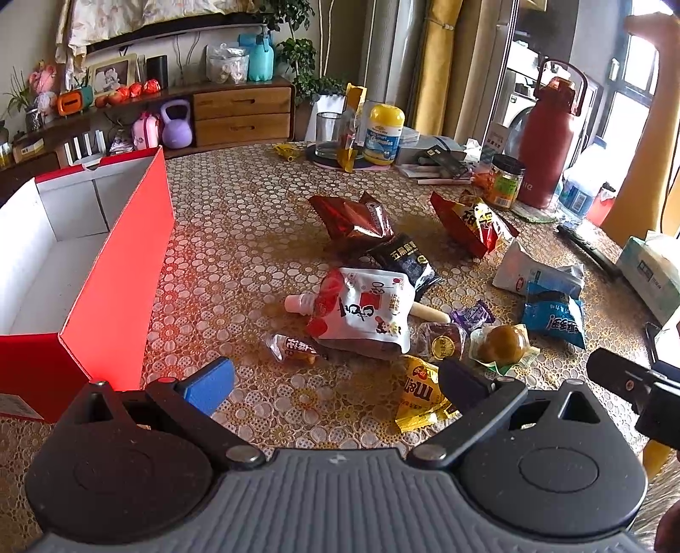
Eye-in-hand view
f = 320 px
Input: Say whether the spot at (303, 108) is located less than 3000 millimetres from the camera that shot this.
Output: yes
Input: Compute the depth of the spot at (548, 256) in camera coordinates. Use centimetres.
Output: about 39 centimetres
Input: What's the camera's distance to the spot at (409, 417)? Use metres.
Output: about 0.20 metres
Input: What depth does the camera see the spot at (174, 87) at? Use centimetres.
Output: about 130 centimetres
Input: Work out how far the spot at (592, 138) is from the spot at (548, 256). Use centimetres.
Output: about 243 centimetres
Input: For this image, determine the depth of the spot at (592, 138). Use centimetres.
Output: about 171 centimetres
